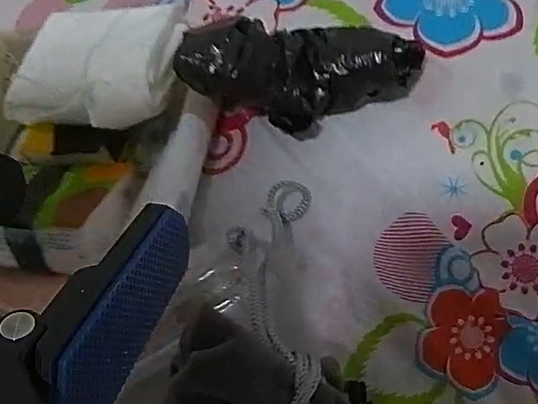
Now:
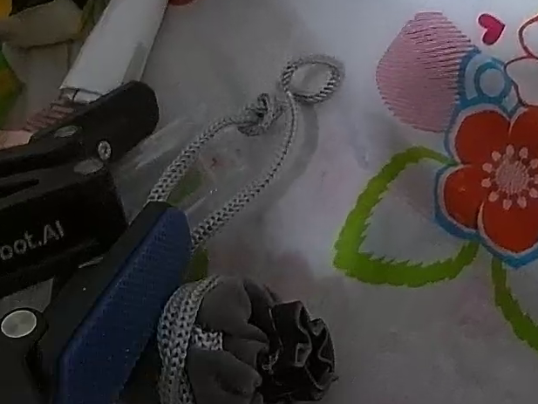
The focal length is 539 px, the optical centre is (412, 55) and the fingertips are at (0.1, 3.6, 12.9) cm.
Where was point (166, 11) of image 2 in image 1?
[200, 180]
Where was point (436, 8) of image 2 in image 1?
[420, 208]
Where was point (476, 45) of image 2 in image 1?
[449, 240]
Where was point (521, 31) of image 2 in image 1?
[484, 231]
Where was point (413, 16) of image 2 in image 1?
[402, 214]
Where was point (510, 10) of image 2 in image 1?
[476, 213]
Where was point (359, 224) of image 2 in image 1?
[359, 365]
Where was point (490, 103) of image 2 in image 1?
[458, 284]
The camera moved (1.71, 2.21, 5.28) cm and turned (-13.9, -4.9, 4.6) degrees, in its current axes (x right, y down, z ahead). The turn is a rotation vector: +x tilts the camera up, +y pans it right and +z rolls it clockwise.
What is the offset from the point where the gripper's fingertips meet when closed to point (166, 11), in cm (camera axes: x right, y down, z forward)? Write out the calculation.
Same point in image 1: (200, 180)
Lens distortion: noticeable, but triangulation still works here
With the camera's turn undone = (200, 180) rotated by (13.9, 4.9, -4.6) degrees = (262, 59)
Parallax in x = 262 − 166 = 96 px
Pixels from centre = 262 − 412 = -150 px
Depth = (focal length × move right − pixels from centre × move ahead) / parallax = (539 × 1.71 − (-150) × 5.28) / 96 = (921.69 − (-792)) / 96 = 1713.69 / 96 = 17.9 cm
Right of the camera ≈ -8.8 cm
Down from the camera ≈ -1.6 cm
Offset = (right, down, depth) − fingertips = (-8.8, -1.6, 17.9) − (0.1, 3.6, 12.9) = (-8.9, -5.2, 5.0) cm
If I closed now, would that point be between the fingertips? no
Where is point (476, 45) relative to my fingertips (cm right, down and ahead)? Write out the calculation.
Same point in image 1: (449, 240)
Lens distortion: too large to triangulate
Estimated depth ≈ 15.4 cm
Right of the camera = (x − centre x) × depth / focal length = (476 − 412) × 15.4 / 539 = 1.8 cm
Down from the camera = (y − centre y) × depth / focal length = (45 − 55) × 15.4 / 539 = -0.3 cm
Offset = (right, down, depth) − fingertips = (1.8, -0.3, 15.4) − (0.1, 3.6, 12.9) = (1.7, -3.9, 2.5) cm
If I closed now, would that point be between the fingertips? no
